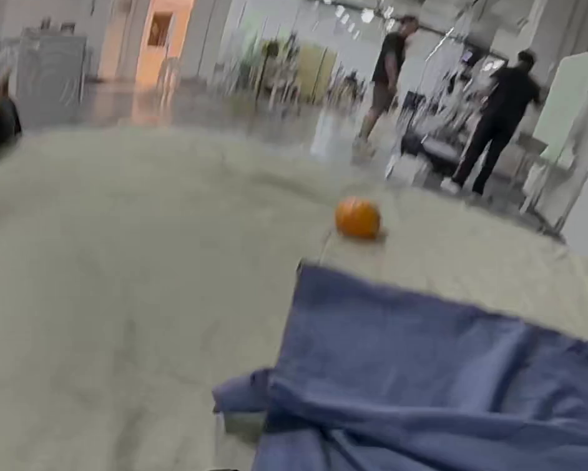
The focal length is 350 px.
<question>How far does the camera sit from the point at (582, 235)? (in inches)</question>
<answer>Roughly 96.8in.</answer>
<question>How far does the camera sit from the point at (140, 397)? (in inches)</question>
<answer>Roughly 8.6in.</answer>
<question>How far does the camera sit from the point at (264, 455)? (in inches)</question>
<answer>Roughly 7.5in.</answer>
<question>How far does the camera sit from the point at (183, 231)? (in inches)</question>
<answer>Roughly 17.7in.</answer>
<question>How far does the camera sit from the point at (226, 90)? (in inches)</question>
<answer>Roughly 256.8in.</answer>
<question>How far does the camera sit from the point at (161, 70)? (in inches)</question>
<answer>Roughly 232.1in.</answer>
